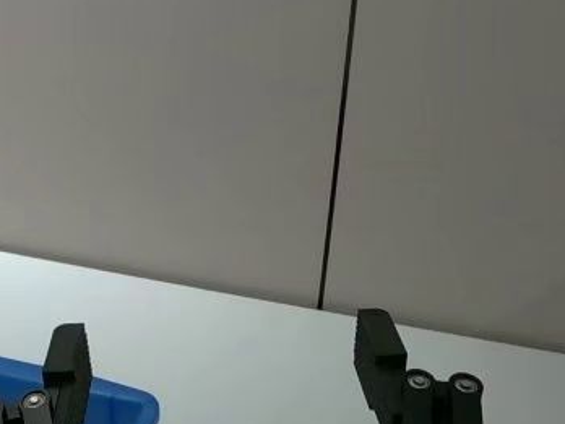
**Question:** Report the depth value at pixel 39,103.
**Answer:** about 54.6cm

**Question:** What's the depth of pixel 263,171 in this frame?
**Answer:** about 53.9cm

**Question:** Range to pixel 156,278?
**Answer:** about 60.4cm

